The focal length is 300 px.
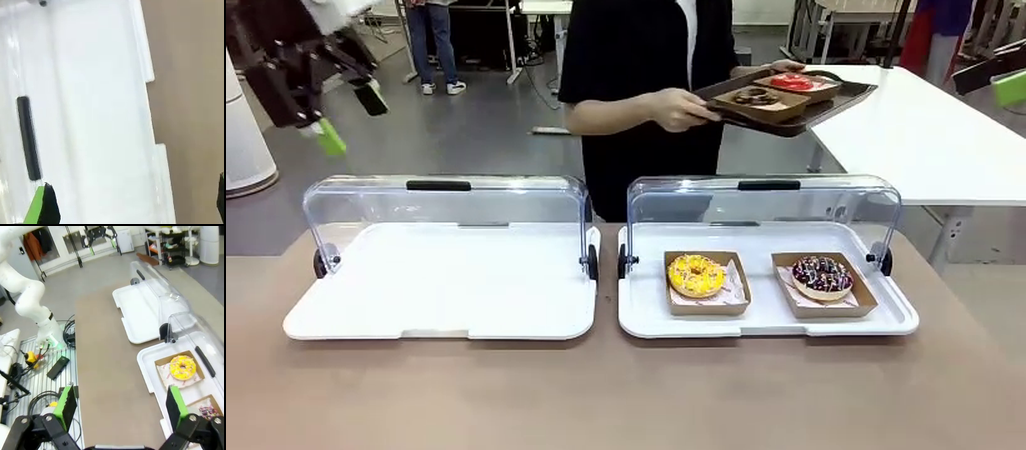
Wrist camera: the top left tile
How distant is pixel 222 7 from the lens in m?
0.45

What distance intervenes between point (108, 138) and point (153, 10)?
0.23 m

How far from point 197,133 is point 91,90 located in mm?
188

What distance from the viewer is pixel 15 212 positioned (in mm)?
518

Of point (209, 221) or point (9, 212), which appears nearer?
point (209, 221)

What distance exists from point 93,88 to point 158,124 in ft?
0.40

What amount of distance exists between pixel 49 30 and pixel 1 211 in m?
0.34

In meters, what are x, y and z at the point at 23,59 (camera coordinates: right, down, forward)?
(-0.158, -0.093, 0.508)

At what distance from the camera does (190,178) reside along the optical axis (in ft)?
1.56

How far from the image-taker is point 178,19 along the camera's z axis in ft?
1.53

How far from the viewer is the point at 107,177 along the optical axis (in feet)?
1.61

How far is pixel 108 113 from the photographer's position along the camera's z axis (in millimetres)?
487

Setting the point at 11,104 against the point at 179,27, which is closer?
the point at 179,27

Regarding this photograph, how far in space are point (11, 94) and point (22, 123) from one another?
234 mm

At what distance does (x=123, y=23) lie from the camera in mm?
472

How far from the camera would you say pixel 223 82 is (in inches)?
18.14

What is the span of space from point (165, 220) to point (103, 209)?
10.7cm

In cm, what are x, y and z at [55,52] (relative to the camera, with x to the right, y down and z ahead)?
(-9.7, -10.2, 49.6)

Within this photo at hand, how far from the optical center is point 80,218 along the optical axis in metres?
0.50

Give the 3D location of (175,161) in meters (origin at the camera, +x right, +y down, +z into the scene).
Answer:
(0.104, 0.082, 0.478)

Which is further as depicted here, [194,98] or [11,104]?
[11,104]
